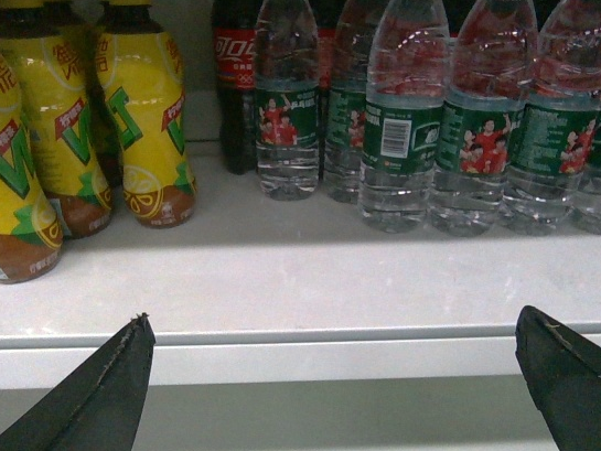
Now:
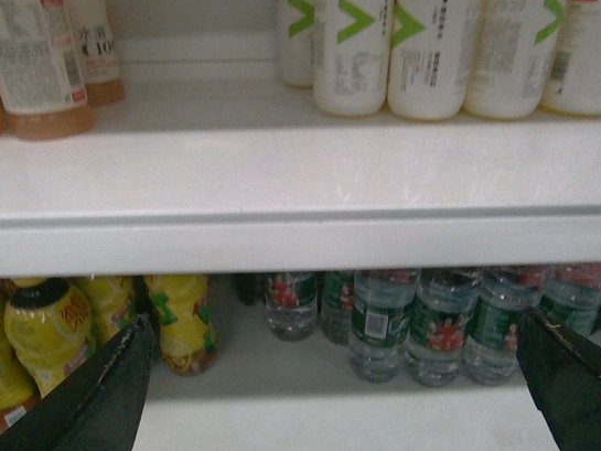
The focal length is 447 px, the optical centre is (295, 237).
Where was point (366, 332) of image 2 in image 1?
[383, 152]
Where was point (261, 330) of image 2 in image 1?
[252, 193]
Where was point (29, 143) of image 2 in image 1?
out of view
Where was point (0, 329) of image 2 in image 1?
out of view
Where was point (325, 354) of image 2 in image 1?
[330, 211]
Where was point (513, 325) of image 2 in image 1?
[572, 135]
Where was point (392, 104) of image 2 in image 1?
out of view
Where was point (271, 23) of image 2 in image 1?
out of view
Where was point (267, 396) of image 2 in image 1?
[256, 246]
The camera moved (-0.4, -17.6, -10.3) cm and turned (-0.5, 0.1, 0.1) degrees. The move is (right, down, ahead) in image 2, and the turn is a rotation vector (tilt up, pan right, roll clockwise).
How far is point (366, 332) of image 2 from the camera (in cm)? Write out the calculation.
Same point in image 1: (383, 152)
Lens distortion: small
Corrected for the turn = (383, 152) rotated by (0.5, -0.1, -0.1) degrees = (382, 148)
Disparity in y = 148 - 332 = -184 px
Pixels from centre = 148 - 237 = -89 px
Depth = (focal length * move down - pixels from centre * move ahead) / disparity = (447 * (-17.6) - (-89) * (-10.3)) / (-184) = (-7867.2 - 916.7) / (-184) = -8783.9 / (-184) = 47.7 cm
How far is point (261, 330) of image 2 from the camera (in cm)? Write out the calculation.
Same point in image 1: (252, 193)
Lens distortion: small
Corrected for the turn = (252, 193) rotated by (0.5, -0.1, -0.1) degrees = (251, 189)
Disparity in y = 189 - 330 = -141 px
Pixels from centre = 189 - 237 = -48 px
Depth = (focal length * move down - pixels from centre * move ahead) / disparity = (447 * (-17.6) - (-48) * (-10.3)) / (-141) = (-7867.2 - 494.4) / (-141) = -8361.6 / (-141) = 59.3 cm
